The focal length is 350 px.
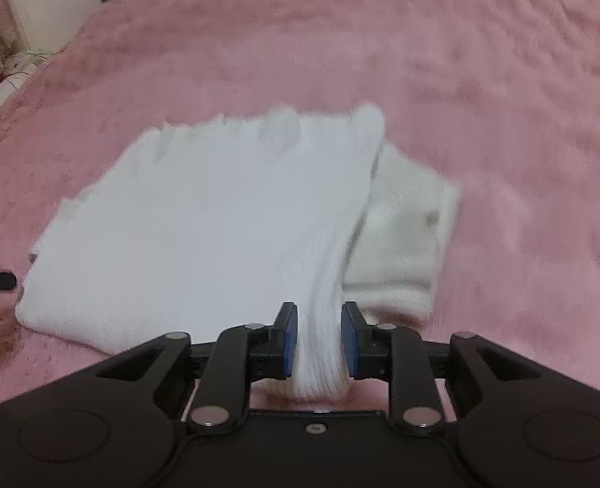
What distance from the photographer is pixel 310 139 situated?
0.314m

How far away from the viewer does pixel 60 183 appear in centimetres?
42.7

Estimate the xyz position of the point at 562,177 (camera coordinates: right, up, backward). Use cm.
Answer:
(22.1, 5.5, -24.1)

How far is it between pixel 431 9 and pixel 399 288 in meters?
0.756

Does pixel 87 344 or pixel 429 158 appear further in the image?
pixel 429 158

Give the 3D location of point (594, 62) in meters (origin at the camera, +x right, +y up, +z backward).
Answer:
(0.487, 0.297, -0.387)

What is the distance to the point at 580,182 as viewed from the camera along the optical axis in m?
0.231

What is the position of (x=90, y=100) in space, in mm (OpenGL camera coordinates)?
(-500, 330, -696)

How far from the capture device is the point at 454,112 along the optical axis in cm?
34.4

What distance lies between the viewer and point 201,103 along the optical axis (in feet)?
1.611

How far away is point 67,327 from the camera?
22.5cm

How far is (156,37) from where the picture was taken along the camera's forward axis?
861 mm

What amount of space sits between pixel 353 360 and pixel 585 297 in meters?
0.173

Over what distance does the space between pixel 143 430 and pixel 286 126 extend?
13.12 inches

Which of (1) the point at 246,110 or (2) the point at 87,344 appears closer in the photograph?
(2) the point at 87,344

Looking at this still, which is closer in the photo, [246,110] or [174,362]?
[174,362]

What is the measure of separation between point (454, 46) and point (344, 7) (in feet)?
1.217

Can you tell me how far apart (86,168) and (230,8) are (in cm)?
69.2

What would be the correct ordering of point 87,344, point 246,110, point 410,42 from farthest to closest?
point 410,42 → point 246,110 → point 87,344

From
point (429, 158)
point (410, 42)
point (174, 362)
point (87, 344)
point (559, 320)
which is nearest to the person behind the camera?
point (174, 362)

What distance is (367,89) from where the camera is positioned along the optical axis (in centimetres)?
42.0

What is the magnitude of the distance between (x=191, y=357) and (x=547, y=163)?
31.4 cm

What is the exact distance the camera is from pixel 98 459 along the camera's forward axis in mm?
44
